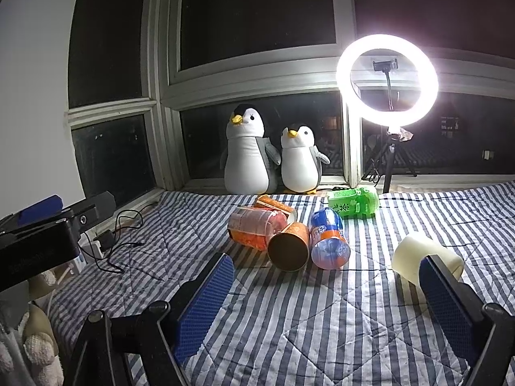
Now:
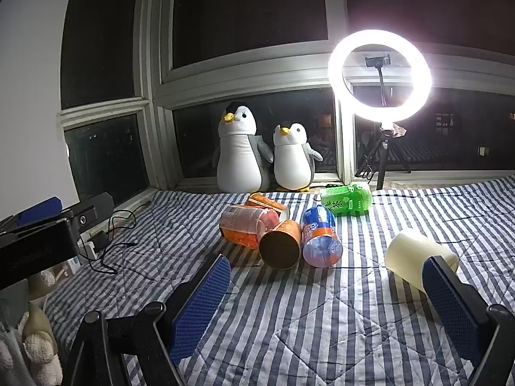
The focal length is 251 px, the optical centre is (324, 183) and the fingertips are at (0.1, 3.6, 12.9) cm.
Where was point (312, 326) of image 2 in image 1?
[320, 327]
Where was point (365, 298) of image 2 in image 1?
[372, 300]
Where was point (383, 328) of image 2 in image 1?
[390, 330]
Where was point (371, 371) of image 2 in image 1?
[378, 371]
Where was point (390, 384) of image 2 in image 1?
[396, 385]
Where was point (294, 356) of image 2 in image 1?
[303, 356]
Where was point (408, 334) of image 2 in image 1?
[414, 335]
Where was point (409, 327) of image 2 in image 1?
[415, 329]
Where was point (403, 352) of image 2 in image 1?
[409, 353]
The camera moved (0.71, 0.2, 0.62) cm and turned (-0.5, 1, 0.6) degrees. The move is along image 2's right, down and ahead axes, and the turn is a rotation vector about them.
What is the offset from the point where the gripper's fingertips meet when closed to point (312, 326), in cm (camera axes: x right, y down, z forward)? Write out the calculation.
In image 1: (320, 327)
Lens distortion: too large to triangulate
Estimated depth ≈ 28.5 cm
Right of the camera ≈ -1.6 cm
Down from the camera ≈ 18.4 cm
Offset = (right, down, depth) − fingertips = (-1.6, 18.4, 28.5) − (0.1, 3.6, 12.9) = (-1.7, 14.8, 15.6) cm
Is that point where the fingertips would close? no
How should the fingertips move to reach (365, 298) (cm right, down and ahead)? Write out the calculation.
In image 1: (372, 300)
Lens distortion: too large to triangulate
Estimated depth ≈ 32.9 cm
Right of the camera ≈ 5.9 cm
Down from the camera ≈ 16.4 cm
Offset = (right, down, depth) − fingertips = (5.9, 16.4, 32.9) − (0.1, 3.6, 12.9) = (5.8, 12.8, 20.0) cm
Is that point where the fingertips would close? no
